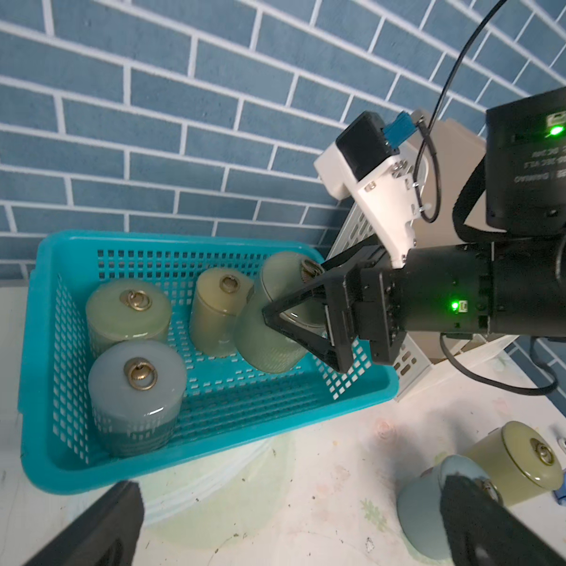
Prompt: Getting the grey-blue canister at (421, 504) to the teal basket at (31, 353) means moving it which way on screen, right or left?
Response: left

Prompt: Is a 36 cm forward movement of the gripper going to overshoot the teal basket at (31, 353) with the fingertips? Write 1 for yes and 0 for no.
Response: 1

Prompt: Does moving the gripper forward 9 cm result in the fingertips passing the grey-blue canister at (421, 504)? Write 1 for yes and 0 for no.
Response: 0

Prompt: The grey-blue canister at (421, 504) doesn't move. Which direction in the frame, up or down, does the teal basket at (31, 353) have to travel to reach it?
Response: down

